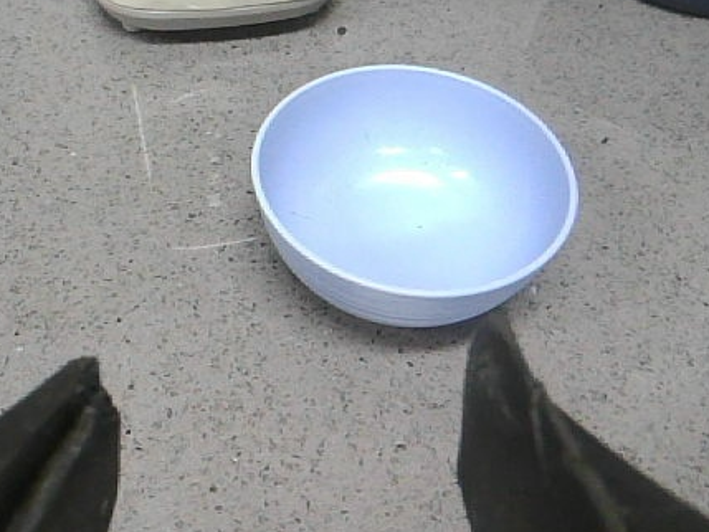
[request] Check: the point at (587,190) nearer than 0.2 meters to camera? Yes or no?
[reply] no
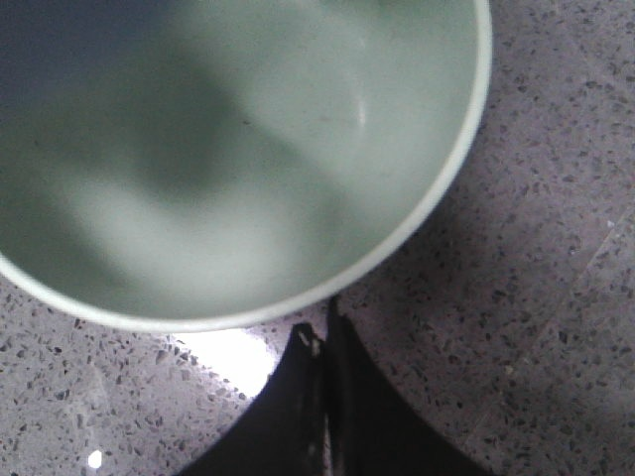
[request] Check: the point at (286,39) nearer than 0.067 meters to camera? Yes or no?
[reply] no
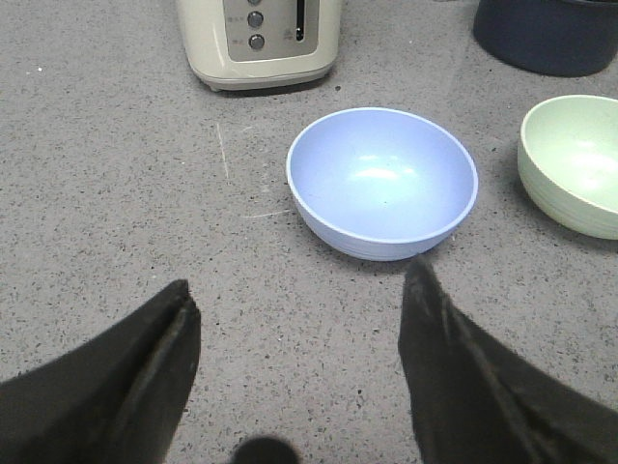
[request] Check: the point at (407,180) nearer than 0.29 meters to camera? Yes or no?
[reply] no
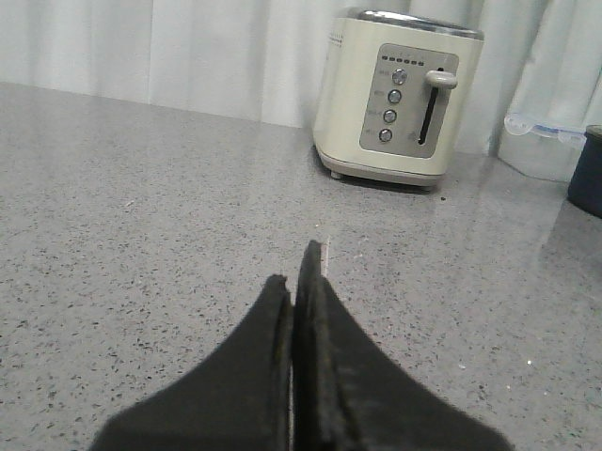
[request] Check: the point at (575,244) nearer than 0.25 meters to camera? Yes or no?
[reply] no
